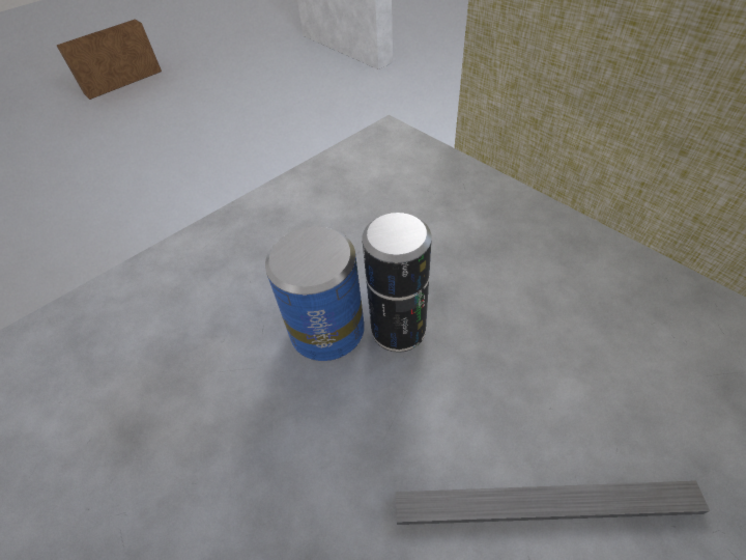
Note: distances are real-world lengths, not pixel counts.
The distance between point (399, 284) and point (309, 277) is 7.0 cm.
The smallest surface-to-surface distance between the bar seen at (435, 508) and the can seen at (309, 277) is 12.9 cm.
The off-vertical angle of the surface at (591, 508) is 90 degrees.
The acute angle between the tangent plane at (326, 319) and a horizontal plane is 90 degrees.
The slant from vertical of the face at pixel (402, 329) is 0 degrees.
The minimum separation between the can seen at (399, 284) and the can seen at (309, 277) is 0.7 cm.
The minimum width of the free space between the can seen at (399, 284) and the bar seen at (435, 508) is 12.4 cm.
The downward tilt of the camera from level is 50 degrees.
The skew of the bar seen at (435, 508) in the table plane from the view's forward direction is 87 degrees.
